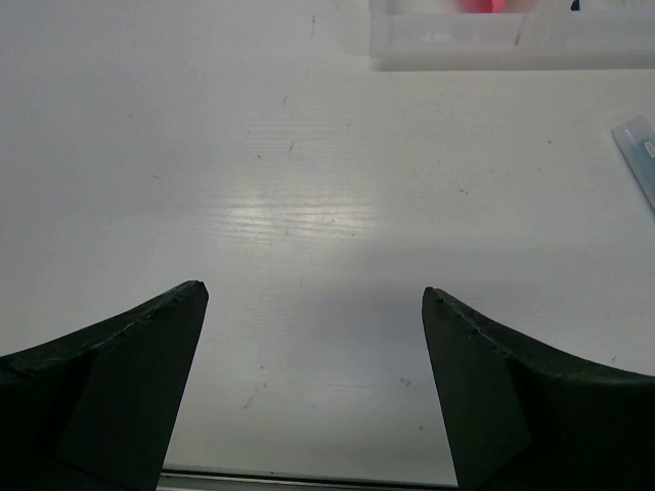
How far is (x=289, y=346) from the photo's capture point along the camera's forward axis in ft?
1.081

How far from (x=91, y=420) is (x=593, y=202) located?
0.352m

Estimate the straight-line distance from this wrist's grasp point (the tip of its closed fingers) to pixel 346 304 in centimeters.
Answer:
18.0

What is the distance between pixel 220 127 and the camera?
1.083 feet

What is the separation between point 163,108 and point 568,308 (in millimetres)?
366

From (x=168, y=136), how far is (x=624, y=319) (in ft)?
1.297

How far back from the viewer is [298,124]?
32.6 cm

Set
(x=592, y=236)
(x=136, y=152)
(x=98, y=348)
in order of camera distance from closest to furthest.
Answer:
1. (x=98, y=348)
2. (x=592, y=236)
3. (x=136, y=152)

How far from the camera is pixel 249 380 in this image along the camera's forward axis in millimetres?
332

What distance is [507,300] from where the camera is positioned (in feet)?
1.041

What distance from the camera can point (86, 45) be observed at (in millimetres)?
337

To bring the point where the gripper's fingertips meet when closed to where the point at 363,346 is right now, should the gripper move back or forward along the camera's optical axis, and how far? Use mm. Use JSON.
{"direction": "forward", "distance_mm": 176}

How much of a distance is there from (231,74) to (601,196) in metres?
0.311

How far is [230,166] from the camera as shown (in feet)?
1.083

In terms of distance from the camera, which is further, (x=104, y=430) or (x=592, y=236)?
(x=592, y=236)

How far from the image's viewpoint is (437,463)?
0.324 metres

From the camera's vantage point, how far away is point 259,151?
328mm

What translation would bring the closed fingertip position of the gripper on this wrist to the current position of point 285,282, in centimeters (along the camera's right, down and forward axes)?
(-2.9, 1.1, 17.9)

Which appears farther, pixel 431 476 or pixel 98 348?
pixel 431 476

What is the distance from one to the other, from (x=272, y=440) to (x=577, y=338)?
0.259m

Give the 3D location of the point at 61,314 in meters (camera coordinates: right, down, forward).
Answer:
(-0.228, 0.056, 0.342)

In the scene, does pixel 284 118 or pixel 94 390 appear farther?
pixel 284 118

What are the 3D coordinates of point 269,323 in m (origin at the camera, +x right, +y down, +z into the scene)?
(-0.047, 0.061, 0.330)

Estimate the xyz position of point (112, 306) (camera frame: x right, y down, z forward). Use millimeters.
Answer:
(-183, 48, 338)

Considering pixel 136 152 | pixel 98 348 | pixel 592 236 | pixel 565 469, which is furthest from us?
pixel 136 152

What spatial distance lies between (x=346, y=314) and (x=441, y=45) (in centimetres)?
21.4

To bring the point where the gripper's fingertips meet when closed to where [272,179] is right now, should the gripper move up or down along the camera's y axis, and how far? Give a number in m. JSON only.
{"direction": "up", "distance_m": 0.074}
